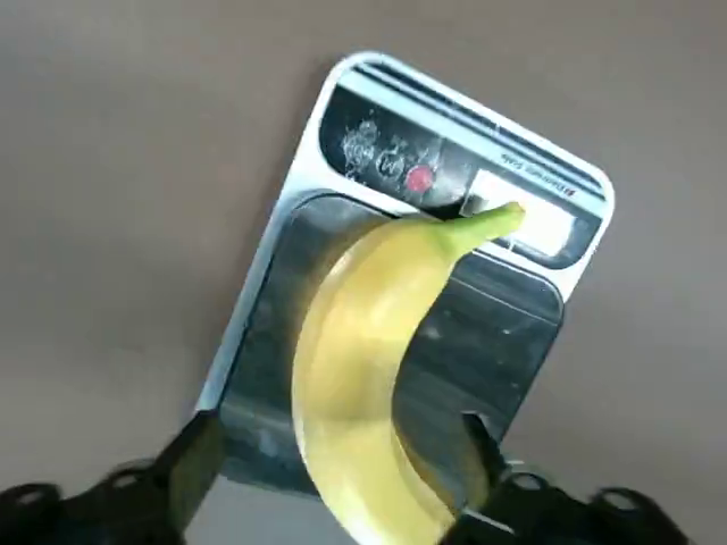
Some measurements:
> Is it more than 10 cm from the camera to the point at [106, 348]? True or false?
true
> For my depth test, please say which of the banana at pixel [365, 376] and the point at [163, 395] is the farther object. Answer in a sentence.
When the banana at pixel [365, 376] and the point at [163, 395] are compared by camera distance, the farther is the point at [163, 395].
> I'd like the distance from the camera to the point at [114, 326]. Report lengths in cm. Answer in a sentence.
In camera coordinates, the point at [114, 326] has a depth of 21.3 cm.
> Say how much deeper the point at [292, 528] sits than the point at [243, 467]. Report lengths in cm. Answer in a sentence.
The front-to-back separation from the point at [243, 467] back to the point at [292, 528] is 4.5 cm.
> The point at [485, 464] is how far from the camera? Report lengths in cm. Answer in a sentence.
Relative to the camera, the point at [485, 464] sits at a depth of 10.8 cm.
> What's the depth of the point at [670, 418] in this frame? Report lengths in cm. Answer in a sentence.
From the look of it, the point at [670, 418] is 27.9 cm from the camera.
